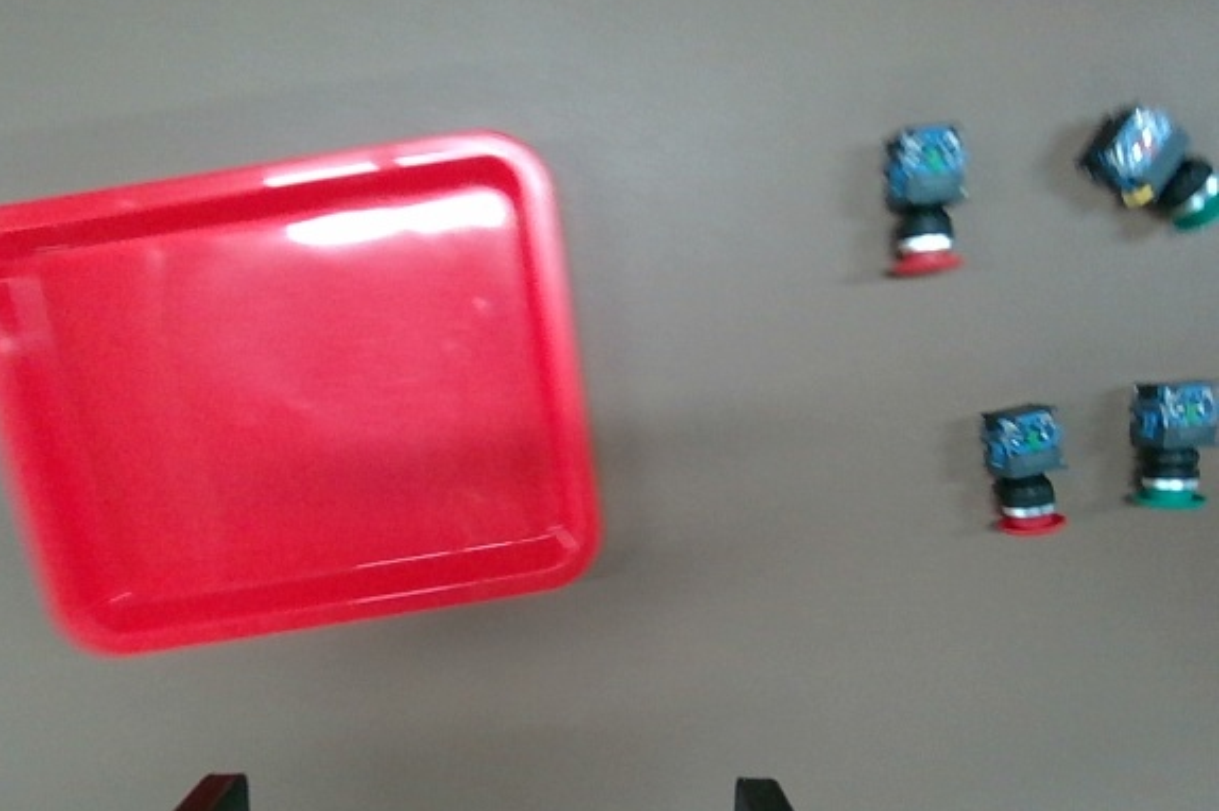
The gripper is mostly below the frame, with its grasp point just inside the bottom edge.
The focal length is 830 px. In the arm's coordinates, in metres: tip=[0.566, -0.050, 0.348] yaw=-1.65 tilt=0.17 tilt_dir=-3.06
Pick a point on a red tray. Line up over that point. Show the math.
Red tray: pixel (262, 391)
Going straight down, the gripper lands at: (513, 442)
Gap right in the image ≈ -0.149 m
Gap up in the image ≈ 0.035 m
Image right, in the arm's axes = (cos(yaw), sin(yaw)) = (cos(-1.65), sin(-1.65)) = (-0.079, -0.997)
Image up, in the arm's axes = (-sin(yaw), cos(yaw)) = (0.997, -0.079)
Move = gap right × image right + gap up × image up = -0.149 × (-0.079, -0.997) + 0.035 × (0.997, -0.079) = (0.047, 0.146) m
Target = tip + move = (0.566, -0.050) + (0.047, 0.146) = (0.613, 0.096) m
Length of the move = √(0.047² + 0.146²) = 0.153 m
Lined up to begin with (within 0.02 m)? 0.153 ≥ 0.02, so no
